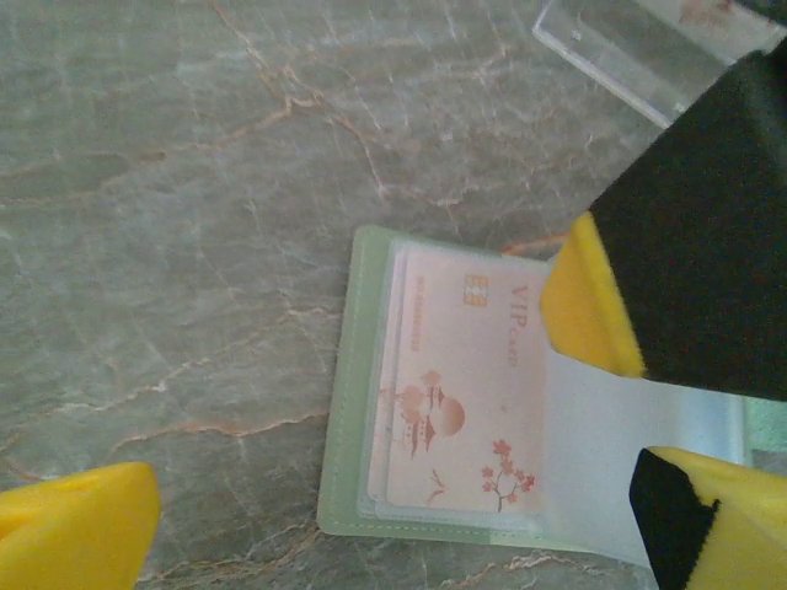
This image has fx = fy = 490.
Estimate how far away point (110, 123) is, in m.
0.18
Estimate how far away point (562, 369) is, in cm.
17.6
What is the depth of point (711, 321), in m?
0.08
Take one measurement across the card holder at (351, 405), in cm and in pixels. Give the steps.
Actual size ≈ 15.4 cm
Edges: (335, 378), (744, 435)
Size in the image = √((744 - 335)² + (435 - 378)²) = 413 px
